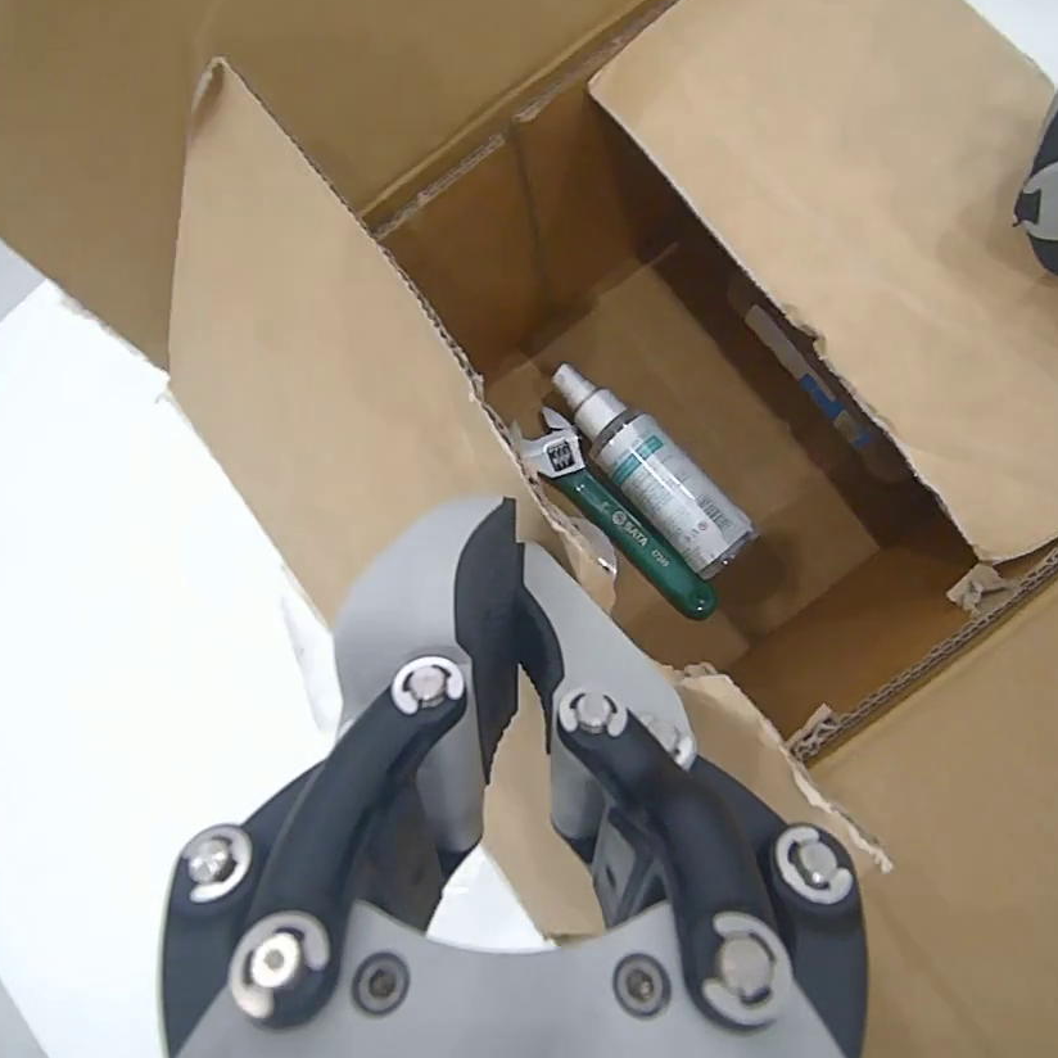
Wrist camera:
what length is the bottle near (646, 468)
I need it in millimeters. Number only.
138

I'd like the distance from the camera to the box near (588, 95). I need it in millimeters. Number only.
224

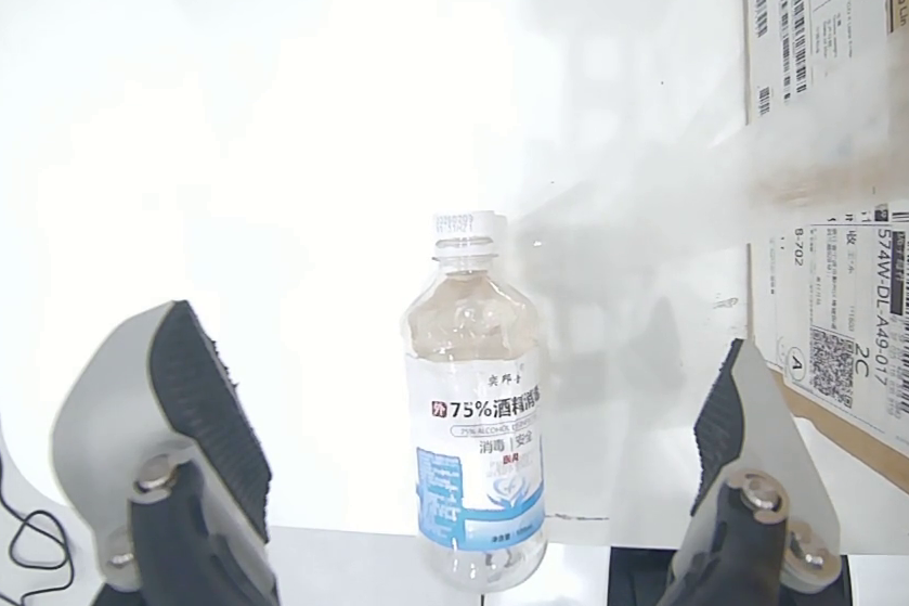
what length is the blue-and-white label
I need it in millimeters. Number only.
88

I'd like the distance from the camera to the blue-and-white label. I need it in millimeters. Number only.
230

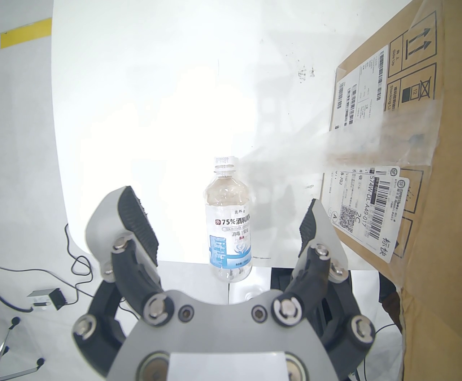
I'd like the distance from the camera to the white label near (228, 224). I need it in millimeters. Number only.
215

